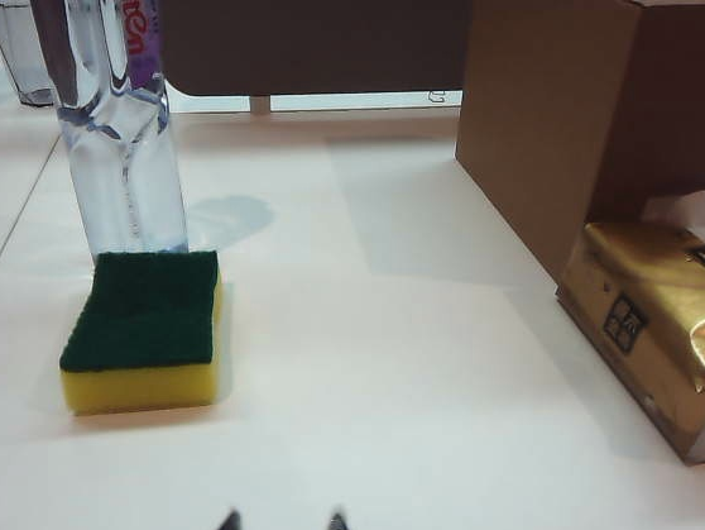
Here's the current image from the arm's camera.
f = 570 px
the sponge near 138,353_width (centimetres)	6.9
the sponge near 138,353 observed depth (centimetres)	27.9
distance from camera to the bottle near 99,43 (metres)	0.290
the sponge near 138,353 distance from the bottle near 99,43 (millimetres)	157
